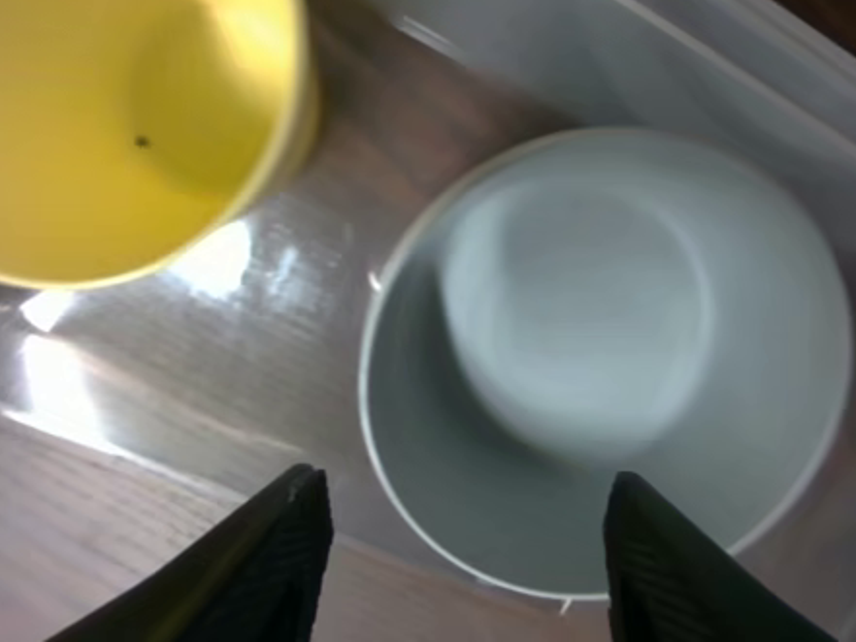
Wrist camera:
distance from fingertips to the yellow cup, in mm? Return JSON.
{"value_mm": 141}
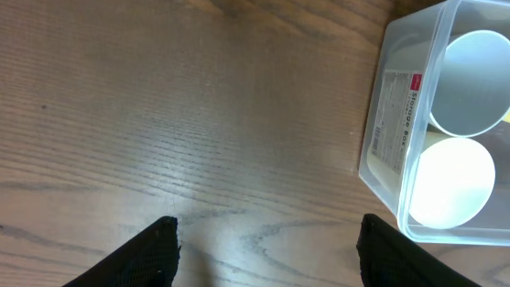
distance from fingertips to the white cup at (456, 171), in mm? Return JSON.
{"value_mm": 200}
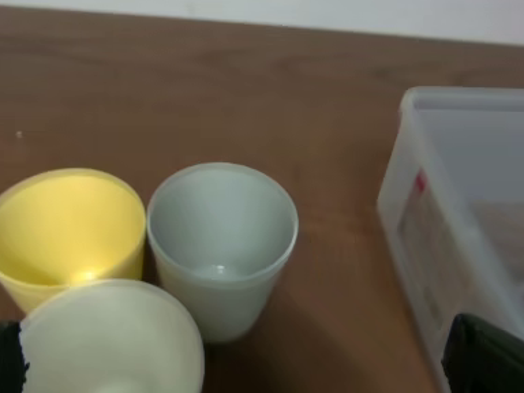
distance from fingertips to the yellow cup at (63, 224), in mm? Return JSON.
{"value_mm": 182}
